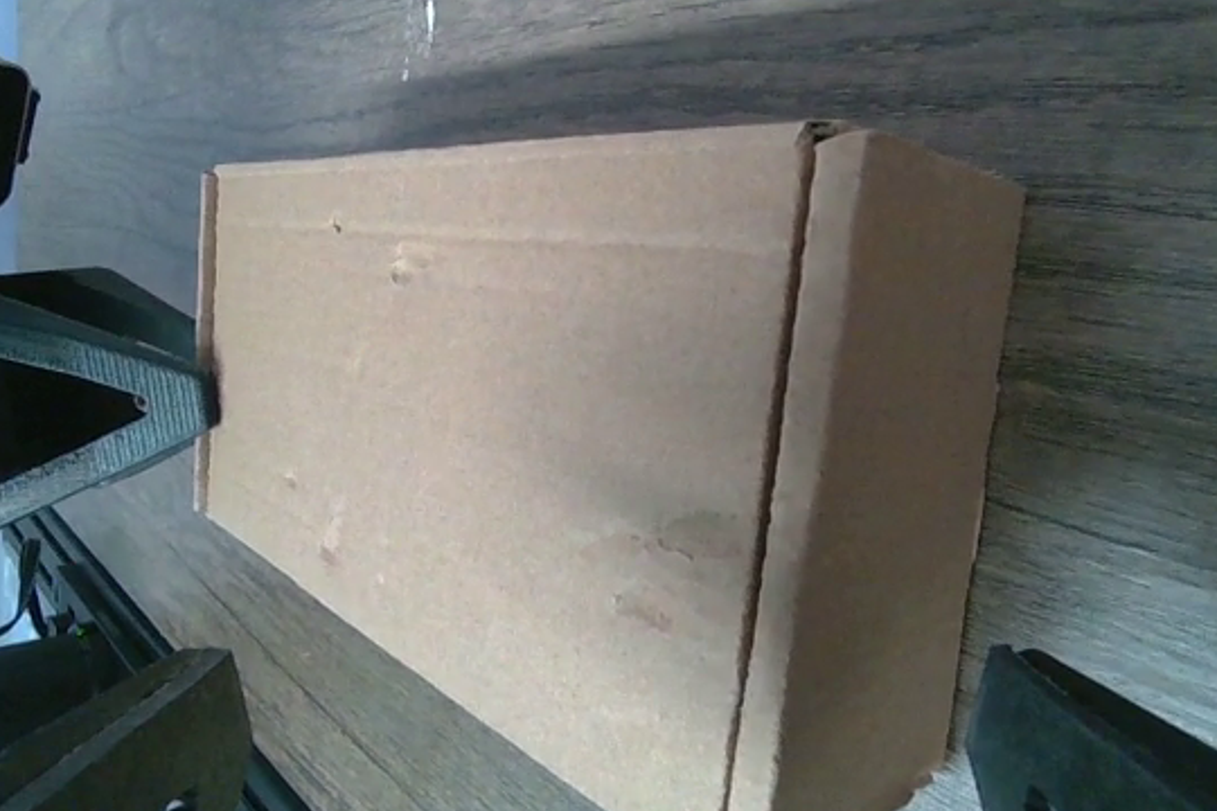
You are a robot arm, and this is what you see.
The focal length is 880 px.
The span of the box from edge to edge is 9 centimeters.
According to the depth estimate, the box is 12 centimeters from the camera.
